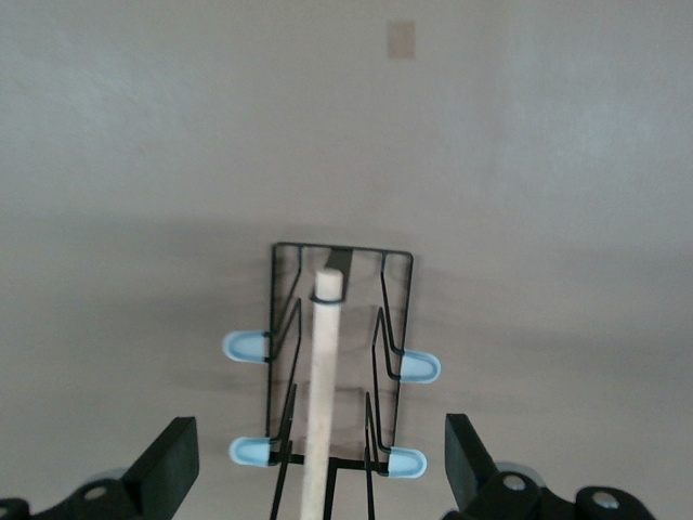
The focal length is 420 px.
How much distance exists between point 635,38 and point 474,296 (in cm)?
25.3

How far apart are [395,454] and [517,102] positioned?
30.0 cm

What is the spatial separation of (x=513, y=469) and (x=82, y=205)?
1.649 ft

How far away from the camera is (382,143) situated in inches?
14.63

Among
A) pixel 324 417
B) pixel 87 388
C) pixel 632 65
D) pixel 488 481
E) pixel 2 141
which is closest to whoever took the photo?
pixel 488 481

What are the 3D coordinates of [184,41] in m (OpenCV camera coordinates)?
(-0.143, -0.193, 0.360)

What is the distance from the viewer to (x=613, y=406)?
41.3 centimetres

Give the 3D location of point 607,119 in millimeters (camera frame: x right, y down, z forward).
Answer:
(223, -125, 359)

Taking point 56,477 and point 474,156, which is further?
point 56,477

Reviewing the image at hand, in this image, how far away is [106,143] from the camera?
1.251ft

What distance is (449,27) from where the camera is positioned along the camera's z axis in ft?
1.15

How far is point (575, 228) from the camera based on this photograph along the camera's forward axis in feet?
1.25

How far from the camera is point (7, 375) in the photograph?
0.43m

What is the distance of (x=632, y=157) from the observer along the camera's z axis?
1.198 ft

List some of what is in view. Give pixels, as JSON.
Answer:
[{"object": "rack", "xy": [338, 369]}]

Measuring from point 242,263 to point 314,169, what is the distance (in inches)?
4.43

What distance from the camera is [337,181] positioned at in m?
0.38

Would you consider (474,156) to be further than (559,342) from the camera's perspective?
No
